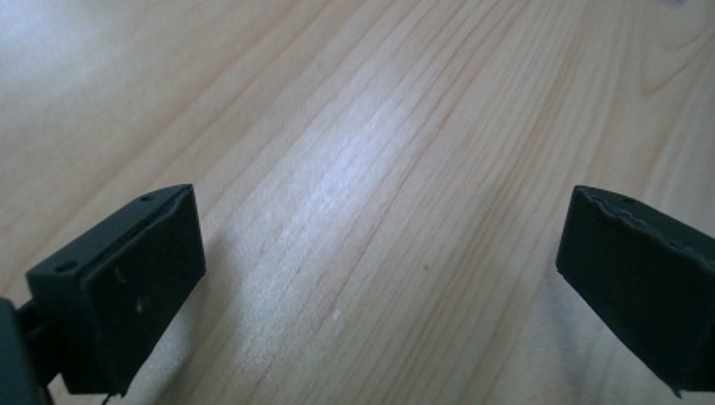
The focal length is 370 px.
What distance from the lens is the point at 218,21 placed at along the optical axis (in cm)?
13.6

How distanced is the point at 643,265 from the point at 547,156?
6.5 cm

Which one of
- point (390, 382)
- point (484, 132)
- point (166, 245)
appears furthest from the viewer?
point (484, 132)

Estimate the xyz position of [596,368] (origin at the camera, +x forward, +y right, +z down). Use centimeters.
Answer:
(9.6, 6.4, 4.4)

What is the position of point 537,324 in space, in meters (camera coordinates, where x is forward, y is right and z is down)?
(0.100, 0.050, 0.034)

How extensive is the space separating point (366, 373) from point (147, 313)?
2.10 inches

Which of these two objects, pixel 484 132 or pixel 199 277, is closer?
pixel 199 277

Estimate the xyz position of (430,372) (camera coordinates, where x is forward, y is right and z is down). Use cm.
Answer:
(9.3, 1.9, 4.4)

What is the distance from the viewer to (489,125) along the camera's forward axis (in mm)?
125

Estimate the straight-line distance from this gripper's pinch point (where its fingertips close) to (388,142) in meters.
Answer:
0.027

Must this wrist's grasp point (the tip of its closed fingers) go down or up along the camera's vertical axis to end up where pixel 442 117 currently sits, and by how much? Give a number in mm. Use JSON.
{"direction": "up", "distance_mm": 36}

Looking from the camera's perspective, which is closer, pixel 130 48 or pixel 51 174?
pixel 51 174

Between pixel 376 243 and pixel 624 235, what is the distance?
0.059m

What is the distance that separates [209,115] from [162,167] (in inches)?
0.89

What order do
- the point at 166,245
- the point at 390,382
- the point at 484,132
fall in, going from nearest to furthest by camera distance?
the point at 166,245 < the point at 390,382 < the point at 484,132

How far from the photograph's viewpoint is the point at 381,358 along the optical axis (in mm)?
94

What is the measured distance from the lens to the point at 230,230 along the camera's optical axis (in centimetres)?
10.4

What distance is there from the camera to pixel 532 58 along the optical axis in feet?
0.455

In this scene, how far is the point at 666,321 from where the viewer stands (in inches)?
2.39

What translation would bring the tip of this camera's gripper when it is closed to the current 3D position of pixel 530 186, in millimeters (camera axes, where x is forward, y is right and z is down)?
(4, 45, -12)

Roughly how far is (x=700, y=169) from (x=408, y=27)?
11.3cm

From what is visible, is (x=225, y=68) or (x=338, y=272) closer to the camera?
(x=338, y=272)

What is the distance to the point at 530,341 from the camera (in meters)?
0.098

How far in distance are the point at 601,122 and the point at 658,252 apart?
0.085 m

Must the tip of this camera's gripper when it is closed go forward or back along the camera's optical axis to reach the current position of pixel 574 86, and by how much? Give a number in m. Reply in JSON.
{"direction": "forward", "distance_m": 0.022}

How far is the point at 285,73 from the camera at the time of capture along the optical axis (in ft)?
0.419

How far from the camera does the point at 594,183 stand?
0.119 m
